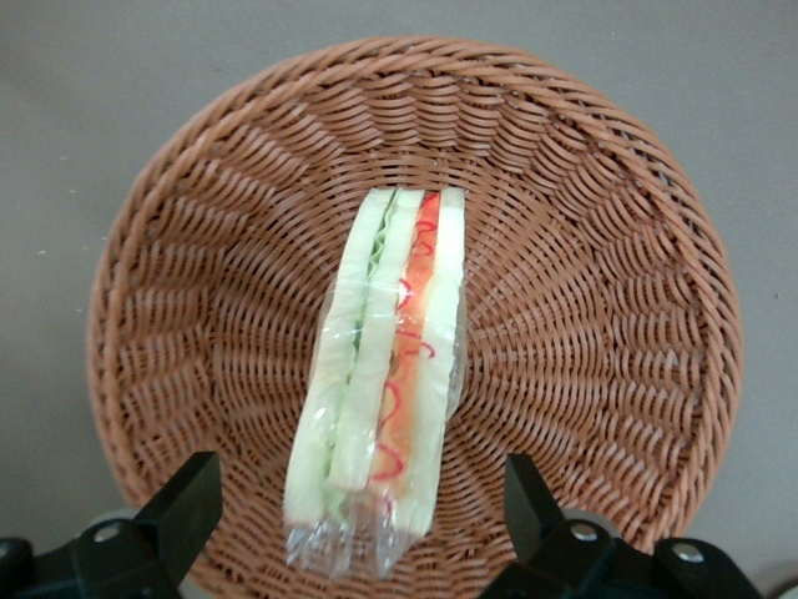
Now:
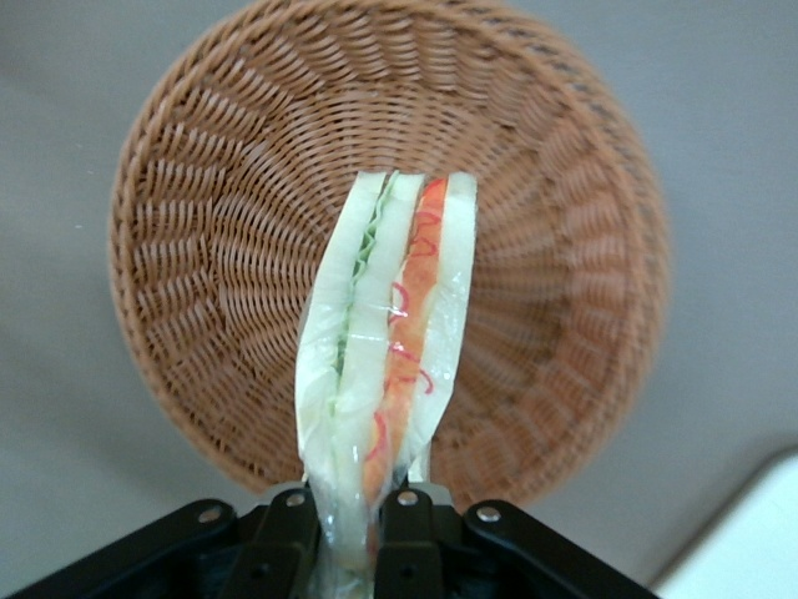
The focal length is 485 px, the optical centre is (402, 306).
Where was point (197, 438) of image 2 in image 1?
hidden
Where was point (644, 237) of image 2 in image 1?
[718, 361]
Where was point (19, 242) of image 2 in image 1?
out of view
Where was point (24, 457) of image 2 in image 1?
out of view
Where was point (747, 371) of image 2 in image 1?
[767, 494]
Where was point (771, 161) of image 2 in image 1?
out of view
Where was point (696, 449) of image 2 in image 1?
hidden
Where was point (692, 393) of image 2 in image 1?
[712, 512]
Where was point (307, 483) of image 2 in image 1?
on the gripper
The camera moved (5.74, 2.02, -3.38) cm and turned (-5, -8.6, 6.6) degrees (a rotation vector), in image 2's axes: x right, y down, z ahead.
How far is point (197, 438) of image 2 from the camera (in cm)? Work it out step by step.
In image 1: hidden, so can't triangulate
Estimated depth ≈ 28.9 cm
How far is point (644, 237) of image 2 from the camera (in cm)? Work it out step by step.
In image 1: (718, 361)
Lens distortion: small
Without the rotation = (718, 361) rotated by (5, 8.6, -6.6) degrees = (835, 277)
Parallax in x = 835 - 644 = 191 px
Pixels from centre = 835 - 402 = 433 px
Depth = (focal length * move right - pixels from centre * move ahead) / parallax = (485 * 5.74 - 433 * (-3.38)) / 191 = (2783.9 - (-1463.54)) / 191 = 4247.44 / 191 = 22.2 cm
